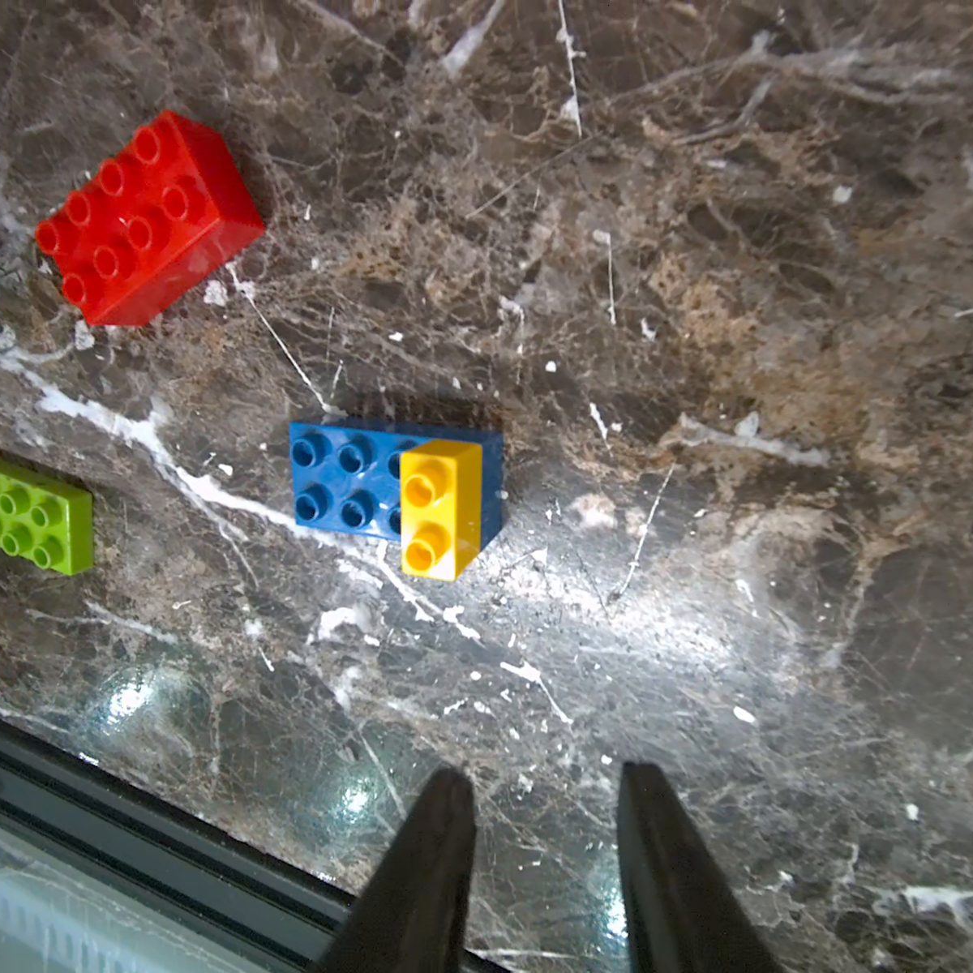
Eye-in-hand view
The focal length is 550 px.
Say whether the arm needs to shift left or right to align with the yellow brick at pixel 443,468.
left
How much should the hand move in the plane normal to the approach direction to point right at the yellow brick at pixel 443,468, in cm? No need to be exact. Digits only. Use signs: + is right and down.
[-3, -3]
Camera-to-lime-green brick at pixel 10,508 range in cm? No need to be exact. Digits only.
22
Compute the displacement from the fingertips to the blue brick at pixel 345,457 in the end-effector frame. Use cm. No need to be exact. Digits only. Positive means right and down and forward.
[-6, -2, 9]
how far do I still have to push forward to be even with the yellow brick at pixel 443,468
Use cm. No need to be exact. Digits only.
6
